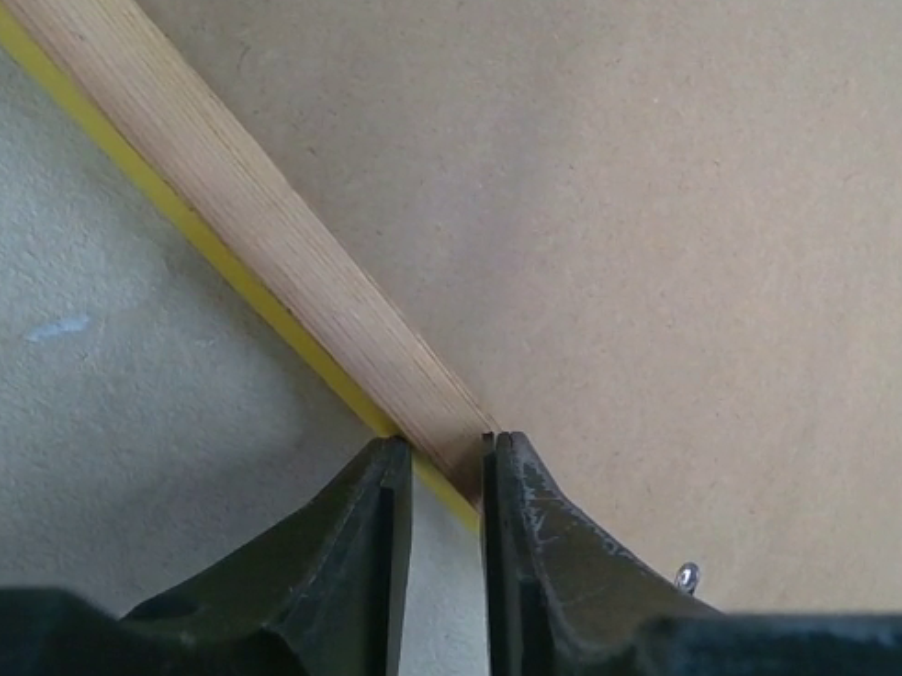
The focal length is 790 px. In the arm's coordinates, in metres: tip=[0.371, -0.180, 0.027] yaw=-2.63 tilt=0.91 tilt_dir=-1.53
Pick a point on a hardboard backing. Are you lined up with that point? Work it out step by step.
Hardboard backing: pixel (704, 125)
Going straight down, the gripper lands at: (448, 450)
Gap right in the image ~ 0.074 m
Gap up in the image ~ 0.070 m
Image right, in the arm's axes = (cos(yaw), sin(yaw)) = (cos(-2.63), sin(-2.63)) = (-0.872, -0.490)
Image up, in the arm's axes = (-sin(yaw), cos(yaw)) = (0.490, -0.872)
Move = gap right * image right + gap up * image up = 0.074 * (-0.872, -0.490) + 0.070 * (0.490, -0.872) = (-0.030, -0.097) m
Target = tip + move = (0.371, -0.180) + (-0.030, -0.097) = (0.341, -0.277) m
Length of the move = sqrt((-0.030)**2 + (-0.097)**2) = 0.102 m
Lined up (within 0.02 m)? 0.102 >= 0.02, so no
